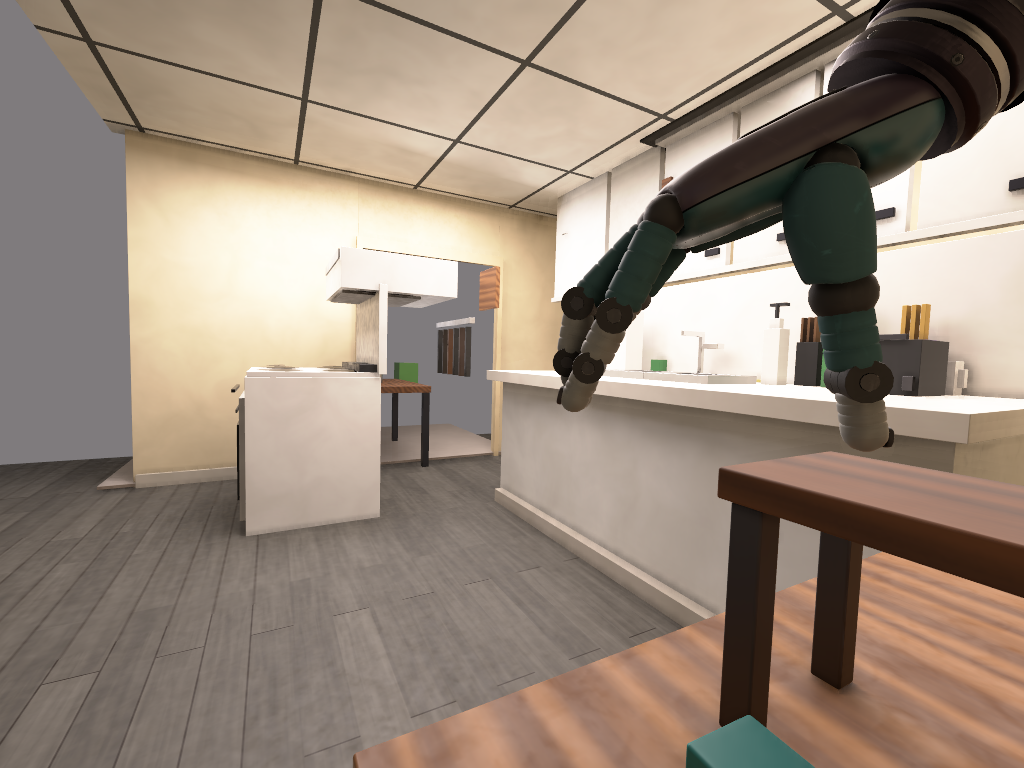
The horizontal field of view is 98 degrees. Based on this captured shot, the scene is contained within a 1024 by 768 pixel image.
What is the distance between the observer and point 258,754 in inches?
45.56

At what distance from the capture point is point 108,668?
1.451 meters

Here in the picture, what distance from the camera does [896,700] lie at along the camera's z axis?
1.009 ft

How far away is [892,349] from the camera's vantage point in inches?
63.43

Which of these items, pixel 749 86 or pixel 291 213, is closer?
pixel 749 86

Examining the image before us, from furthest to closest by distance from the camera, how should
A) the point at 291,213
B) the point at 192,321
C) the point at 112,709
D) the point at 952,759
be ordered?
the point at 291,213
the point at 192,321
the point at 112,709
the point at 952,759

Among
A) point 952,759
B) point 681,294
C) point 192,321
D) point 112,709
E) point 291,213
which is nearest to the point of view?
point 952,759

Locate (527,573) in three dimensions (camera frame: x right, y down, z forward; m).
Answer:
(0.076, 0.923, 2.167)

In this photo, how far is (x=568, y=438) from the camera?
8.324ft

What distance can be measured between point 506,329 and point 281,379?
258.5cm

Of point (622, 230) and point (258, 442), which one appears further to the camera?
point (622, 230)

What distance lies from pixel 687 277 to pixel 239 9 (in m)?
2.765

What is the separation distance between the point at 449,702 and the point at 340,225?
145.67 inches

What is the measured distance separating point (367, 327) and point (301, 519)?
1302mm

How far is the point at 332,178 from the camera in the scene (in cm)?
383.3

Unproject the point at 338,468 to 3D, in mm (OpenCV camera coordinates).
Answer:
(-1060, 516, 2718)

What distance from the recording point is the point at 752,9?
1.950 m

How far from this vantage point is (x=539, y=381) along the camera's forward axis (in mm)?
2620

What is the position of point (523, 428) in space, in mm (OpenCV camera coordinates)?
(77, 299, 2990)

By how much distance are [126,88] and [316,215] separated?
4.387 feet

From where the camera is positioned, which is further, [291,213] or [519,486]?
[291,213]

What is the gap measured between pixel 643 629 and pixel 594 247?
2.982m

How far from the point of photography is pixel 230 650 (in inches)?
61.18
